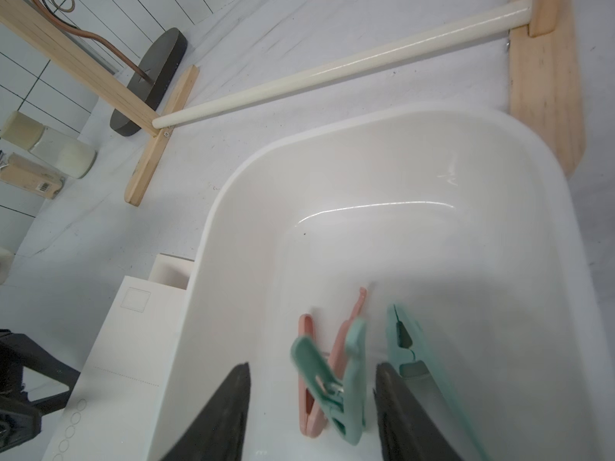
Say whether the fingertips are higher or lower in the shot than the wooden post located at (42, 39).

The fingertips are lower in the shot.

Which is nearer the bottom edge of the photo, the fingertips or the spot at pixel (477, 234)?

The fingertips are nearer the bottom of the photo than the spot at pixel (477, 234).

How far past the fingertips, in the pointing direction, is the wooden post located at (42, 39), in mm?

255 millimeters forward.

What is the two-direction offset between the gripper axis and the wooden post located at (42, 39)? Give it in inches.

The in-plane displacement from the gripper axis to the wooden post located at (42, 39) amounts to 11.1 inches left and 5.3 inches up.

